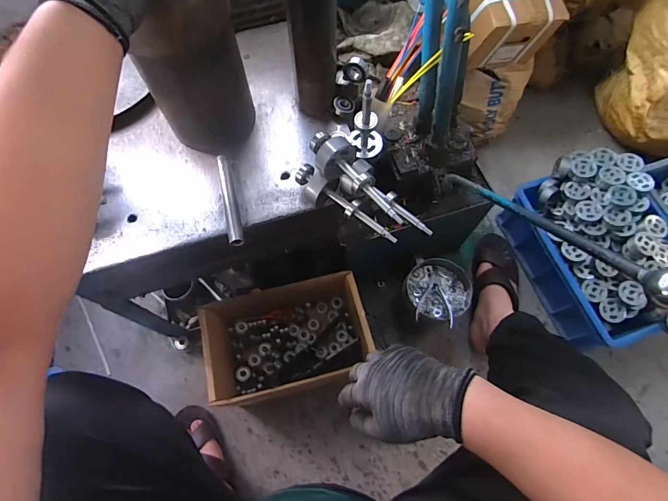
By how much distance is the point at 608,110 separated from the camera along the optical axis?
3.686ft

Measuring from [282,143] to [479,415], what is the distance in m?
0.46

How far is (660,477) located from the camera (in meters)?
0.32

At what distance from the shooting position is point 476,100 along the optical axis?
102.0 centimetres

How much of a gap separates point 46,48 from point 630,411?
620 millimetres

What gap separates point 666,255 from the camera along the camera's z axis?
0.83 meters

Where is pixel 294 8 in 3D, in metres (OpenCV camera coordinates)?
(-0.047, -0.294, 0.463)

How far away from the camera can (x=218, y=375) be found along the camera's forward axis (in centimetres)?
72.8

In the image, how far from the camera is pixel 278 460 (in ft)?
2.72

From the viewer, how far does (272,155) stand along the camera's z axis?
58.6 centimetres

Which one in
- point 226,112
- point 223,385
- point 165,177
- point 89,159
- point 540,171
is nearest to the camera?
point 89,159

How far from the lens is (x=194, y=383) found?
0.90 m

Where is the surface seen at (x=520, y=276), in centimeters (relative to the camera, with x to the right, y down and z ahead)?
(49.1, 6.7, 100.2)

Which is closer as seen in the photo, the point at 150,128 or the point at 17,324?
the point at 17,324

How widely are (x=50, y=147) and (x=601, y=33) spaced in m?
1.42

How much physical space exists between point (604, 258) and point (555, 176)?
68.7 cm

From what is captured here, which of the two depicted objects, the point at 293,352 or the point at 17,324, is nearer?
the point at 17,324

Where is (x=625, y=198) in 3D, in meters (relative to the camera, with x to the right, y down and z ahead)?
(0.630, -0.112, 0.826)

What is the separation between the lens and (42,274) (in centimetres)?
23.8

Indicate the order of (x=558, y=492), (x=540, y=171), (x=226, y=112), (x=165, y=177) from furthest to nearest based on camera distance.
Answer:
(x=540, y=171), (x=165, y=177), (x=226, y=112), (x=558, y=492)

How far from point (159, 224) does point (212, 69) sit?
22.5 cm

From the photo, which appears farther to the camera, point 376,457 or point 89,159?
point 376,457

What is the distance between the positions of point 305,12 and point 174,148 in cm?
27.9
